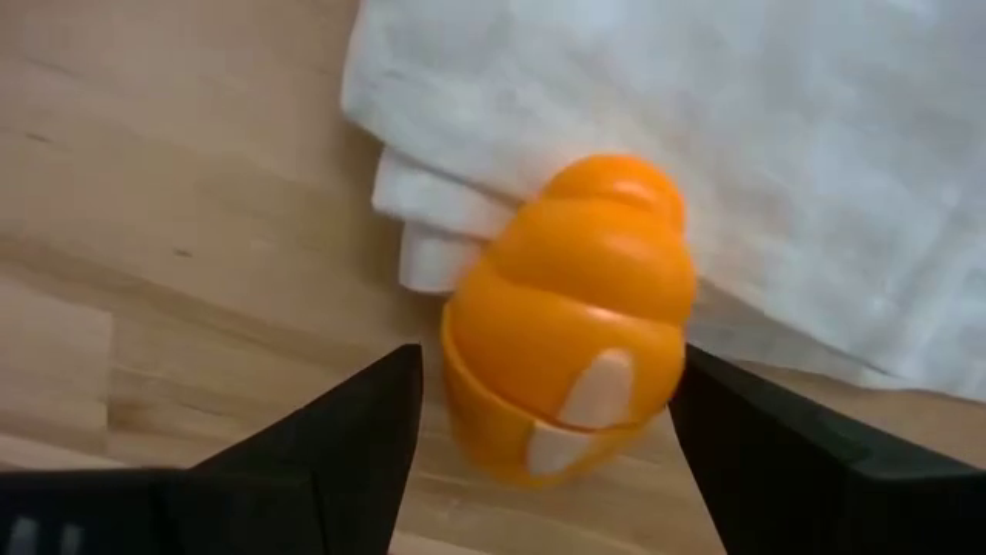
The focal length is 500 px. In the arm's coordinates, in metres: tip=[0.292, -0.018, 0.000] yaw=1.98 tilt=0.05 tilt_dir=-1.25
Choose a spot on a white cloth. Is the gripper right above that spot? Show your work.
White cloth: pixel (740, 141)
Where the gripper would land: (551, 362)
Gap right in the picture: about 0.033 m
Gap up in the picture: about 0.047 m
Picture right, in the arm's axes = (cos(yaw), sin(yaw)) = (cos(1.98), sin(1.98)) = (-0.398, 0.917)
Picture up, in the arm's axes = (-sin(yaw), cos(yaw)) = (-0.917, -0.398)
Move = gap right * picture right + gap up * picture up = 0.033 * (-0.398, 0.917) + 0.047 * (-0.917, -0.398) = (-0.056, 0.012) m
Target = tip + move = (0.292, -0.018) + (-0.056, 0.012) = (0.236, -0.006) m
Distance to move = sqrt((-0.056)^2 + 0.012^2) = 0.057 m
Lined up (within 0.02 m)? 0.057 >= 0.02, so no
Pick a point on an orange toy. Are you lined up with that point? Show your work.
Orange toy: pixel (569, 315)
Where the gripper would land: (551, 362)
Gap right in the picture: about 0.000 m
Gap up in the picture: about 0.023 m
Picture right, in the arm's axes = (cos(yaw), sin(yaw)) = (cos(1.98), sin(1.98)) = (-0.398, 0.917)
Picture up, in the arm's axes = (-sin(yaw), cos(yaw)) = (-0.917, -0.398)
Move = gap right * picture right + gap up * picture up = 0.000 * (-0.398, 0.917) + 0.023 * (-0.917, -0.398) = (-0.021, -0.009) m
Target = tip + move = (0.292, -0.018) + (-0.021, -0.009) = (0.271, -0.027) m
Distance to move = sqrt((-0.021)^2 + (-0.009)^2) = 0.023 m
Lined up (within 0.02 m)? 0.023 >= 0.02, so no
